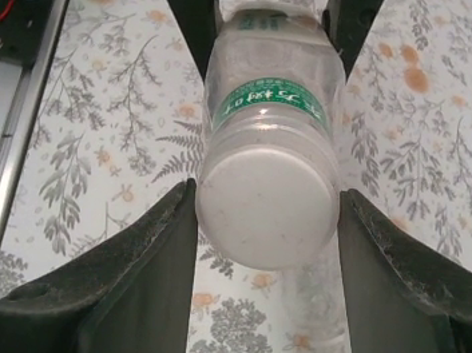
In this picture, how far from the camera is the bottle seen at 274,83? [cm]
17.6 cm
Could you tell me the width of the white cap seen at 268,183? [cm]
3.7 cm
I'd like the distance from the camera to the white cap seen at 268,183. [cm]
13.8 cm
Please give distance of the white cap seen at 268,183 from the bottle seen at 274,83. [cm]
4.8 cm
